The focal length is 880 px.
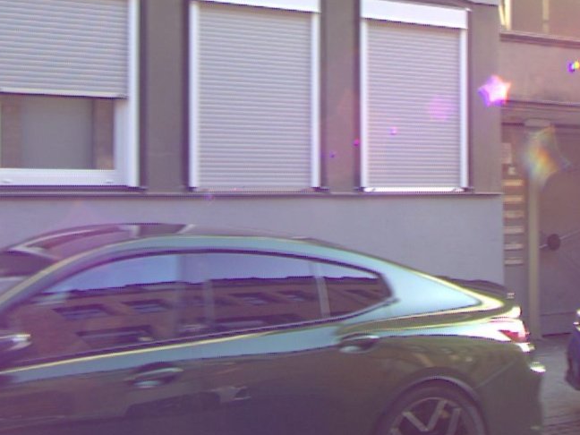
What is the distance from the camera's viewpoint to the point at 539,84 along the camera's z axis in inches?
381

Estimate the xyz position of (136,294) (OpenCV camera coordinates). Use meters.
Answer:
(-0.83, 0.40, 4.76)

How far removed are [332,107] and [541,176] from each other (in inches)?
134

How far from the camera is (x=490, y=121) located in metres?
8.33

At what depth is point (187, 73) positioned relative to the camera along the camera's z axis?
268 inches

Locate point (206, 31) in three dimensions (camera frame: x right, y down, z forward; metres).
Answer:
(-0.66, -1.41, 6.86)

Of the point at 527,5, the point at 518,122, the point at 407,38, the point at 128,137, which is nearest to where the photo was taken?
the point at 128,137

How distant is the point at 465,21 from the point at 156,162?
10.8 ft

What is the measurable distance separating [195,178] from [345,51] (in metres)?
1.77

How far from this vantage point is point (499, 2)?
30.9 feet

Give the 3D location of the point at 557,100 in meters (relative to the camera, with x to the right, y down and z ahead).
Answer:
(2.66, -1.13, 8.82)

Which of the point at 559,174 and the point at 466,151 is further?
the point at 559,174

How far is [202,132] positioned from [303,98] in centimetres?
96

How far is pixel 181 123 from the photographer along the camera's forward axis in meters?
6.79

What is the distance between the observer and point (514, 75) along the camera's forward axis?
9519 millimetres

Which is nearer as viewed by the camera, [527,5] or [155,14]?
[155,14]

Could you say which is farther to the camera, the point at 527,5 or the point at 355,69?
the point at 527,5

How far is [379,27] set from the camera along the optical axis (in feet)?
25.3

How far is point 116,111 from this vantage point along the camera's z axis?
6.60 metres

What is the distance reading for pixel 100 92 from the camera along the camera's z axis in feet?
21.4

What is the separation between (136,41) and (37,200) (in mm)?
1358

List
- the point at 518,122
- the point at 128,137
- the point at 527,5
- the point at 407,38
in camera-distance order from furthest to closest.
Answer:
the point at 527,5
the point at 518,122
the point at 407,38
the point at 128,137

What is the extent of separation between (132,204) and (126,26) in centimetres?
129
